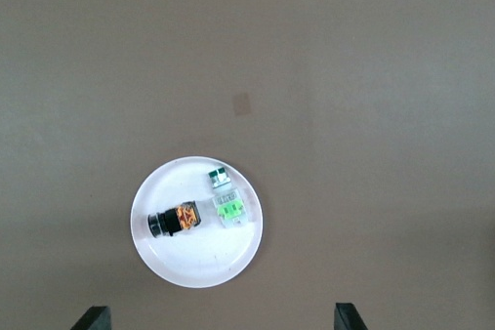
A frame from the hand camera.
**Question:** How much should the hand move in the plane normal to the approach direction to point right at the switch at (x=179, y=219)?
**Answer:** 0.085m left and 0.035m down.

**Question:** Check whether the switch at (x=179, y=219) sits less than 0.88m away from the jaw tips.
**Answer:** Yes.

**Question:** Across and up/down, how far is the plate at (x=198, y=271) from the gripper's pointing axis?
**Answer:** 0.063m left and 0.118m down.

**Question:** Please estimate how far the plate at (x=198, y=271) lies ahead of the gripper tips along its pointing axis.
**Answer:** 0.372m.

